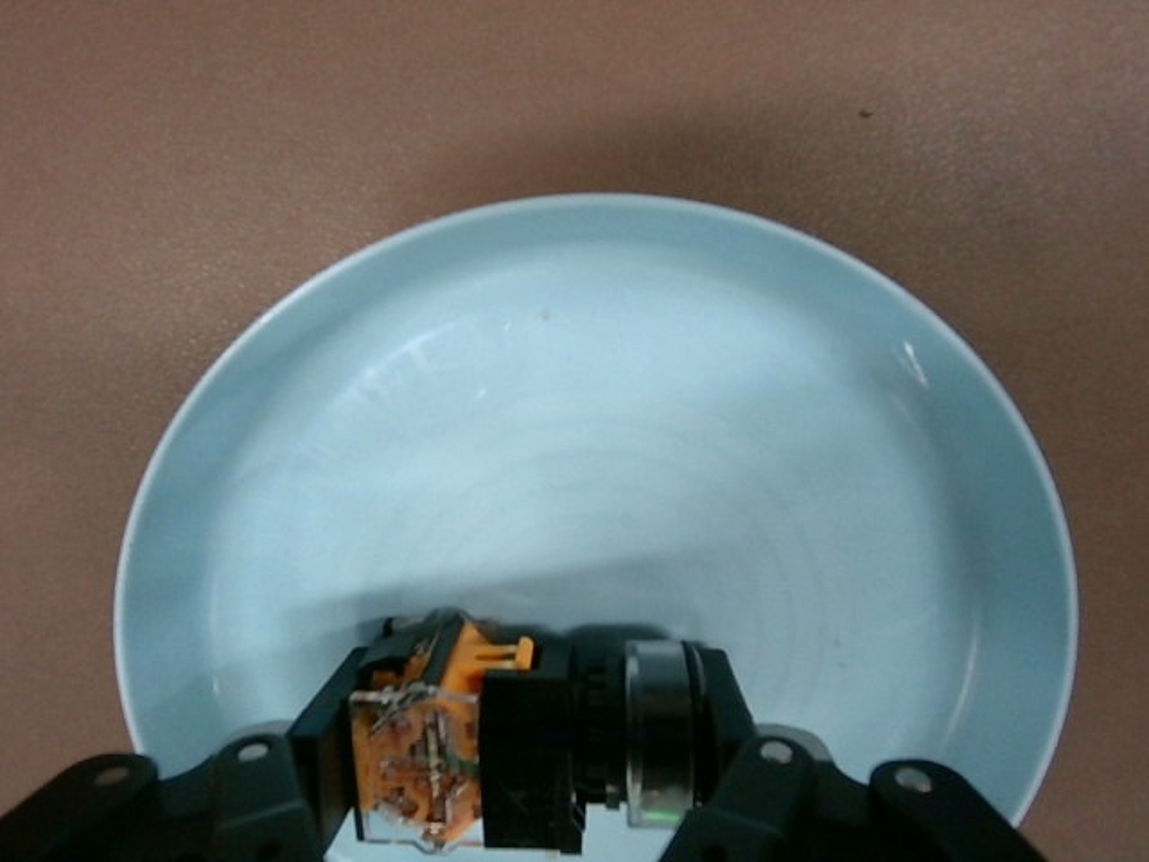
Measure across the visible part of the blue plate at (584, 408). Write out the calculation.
Physical size ≈ 16.7 cm
Opposite edges: (147, 470), (1063, 521)
Size in pixels = √((1063 - 147)² + (521 - 470)²) = 917 px
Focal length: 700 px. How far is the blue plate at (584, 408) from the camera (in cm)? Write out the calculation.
Distance = focal length · physical size / size in pixels = 700 · 16.7 / 917 = 12.7 cm
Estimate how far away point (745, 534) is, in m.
0.144
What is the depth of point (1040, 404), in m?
0.142
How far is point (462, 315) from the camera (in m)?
0.131
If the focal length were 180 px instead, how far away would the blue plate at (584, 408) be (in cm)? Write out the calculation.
Distance = focal length · physical size / size in pixels = 180 · 16.7 / 917 = 3.3 cm
